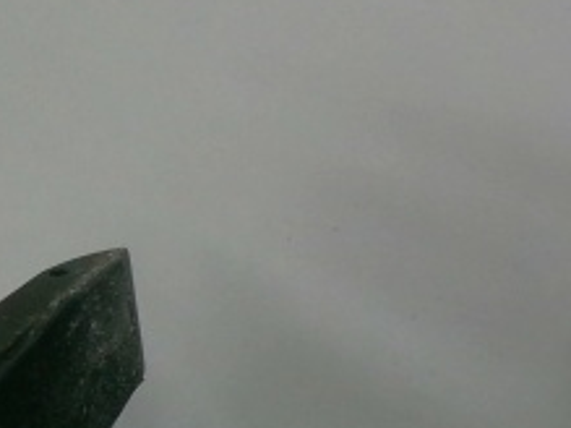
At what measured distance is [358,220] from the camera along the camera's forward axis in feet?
0.411

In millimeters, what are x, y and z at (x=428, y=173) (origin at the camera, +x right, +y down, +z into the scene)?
(33, -9, 129)

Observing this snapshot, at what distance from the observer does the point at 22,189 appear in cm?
14.8

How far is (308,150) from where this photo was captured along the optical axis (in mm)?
138

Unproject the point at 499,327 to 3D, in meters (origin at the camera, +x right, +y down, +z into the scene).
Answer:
(0.042, 0.022, 0.107)

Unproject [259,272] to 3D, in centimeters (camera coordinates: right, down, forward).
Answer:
(-0.5, 1.3, 12.3)

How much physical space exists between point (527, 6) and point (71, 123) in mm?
127

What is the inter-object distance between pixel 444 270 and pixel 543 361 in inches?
1.05

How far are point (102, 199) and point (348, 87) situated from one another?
66 millimetres

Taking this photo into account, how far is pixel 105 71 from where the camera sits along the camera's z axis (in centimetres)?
16.6

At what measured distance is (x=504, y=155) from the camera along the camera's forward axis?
128mm

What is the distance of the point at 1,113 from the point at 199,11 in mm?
60

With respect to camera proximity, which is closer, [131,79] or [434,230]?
[434,230]

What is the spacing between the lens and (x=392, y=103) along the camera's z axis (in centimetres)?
14.1

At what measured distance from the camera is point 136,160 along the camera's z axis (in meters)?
0.146

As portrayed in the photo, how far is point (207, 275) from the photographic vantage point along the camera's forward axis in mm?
125

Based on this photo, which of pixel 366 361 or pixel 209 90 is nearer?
pixel 366 361

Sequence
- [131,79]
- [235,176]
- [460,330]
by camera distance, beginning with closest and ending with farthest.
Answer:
[460,330] < [235,176] < [131,79]

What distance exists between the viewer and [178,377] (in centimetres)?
11.4

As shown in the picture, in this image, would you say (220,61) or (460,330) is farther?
(220,61)

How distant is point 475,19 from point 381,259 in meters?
0.079

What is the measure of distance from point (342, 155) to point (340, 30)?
0.143ft

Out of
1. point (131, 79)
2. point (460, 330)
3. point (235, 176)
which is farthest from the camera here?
point (131, 79)
